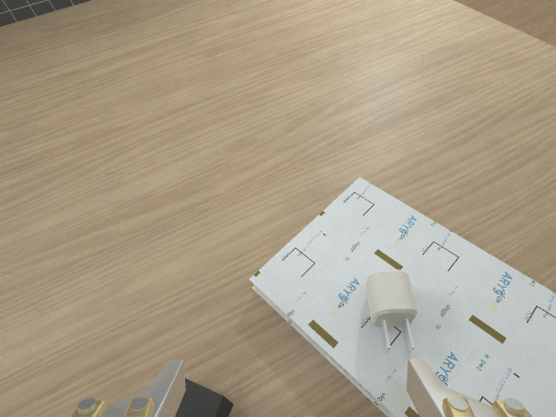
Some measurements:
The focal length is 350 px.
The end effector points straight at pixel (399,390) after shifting 5.9 cm right and 5.2 cm down.
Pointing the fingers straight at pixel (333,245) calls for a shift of 3.1 cm right and 0.9 cm up.
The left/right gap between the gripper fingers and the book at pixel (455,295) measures 10.4 cm right.
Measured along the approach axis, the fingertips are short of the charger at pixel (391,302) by 7.1 cm.
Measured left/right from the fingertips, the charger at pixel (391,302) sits 5.5 cm right.
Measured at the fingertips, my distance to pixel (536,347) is 16.1 cm.
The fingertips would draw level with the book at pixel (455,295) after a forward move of 9.7 cm.
